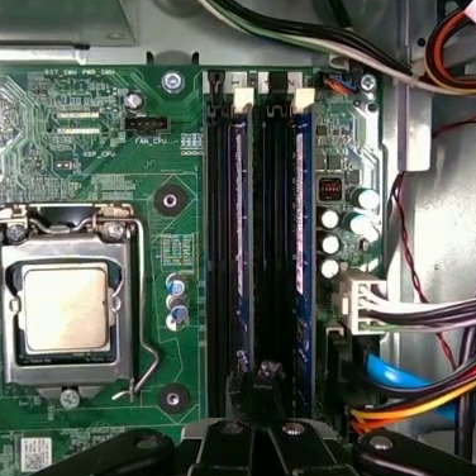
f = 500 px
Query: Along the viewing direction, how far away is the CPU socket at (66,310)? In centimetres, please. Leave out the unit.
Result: 18.0
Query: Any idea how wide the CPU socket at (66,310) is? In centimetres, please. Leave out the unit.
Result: 4.7
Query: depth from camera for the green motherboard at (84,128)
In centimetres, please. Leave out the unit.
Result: 18.4
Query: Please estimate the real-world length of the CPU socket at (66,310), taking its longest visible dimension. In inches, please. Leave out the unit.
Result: 2.6
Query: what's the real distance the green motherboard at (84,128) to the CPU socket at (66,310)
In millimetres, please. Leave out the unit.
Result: 66
